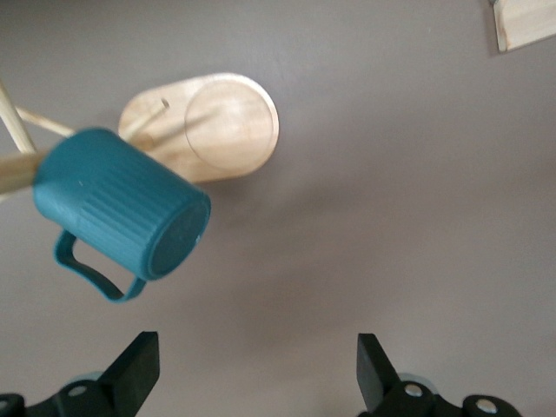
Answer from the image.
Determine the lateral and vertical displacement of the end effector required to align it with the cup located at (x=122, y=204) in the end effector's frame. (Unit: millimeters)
left: 95 millimeters; up: 62 millimeters
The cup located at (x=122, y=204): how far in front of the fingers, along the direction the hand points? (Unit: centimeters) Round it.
7 centimeters
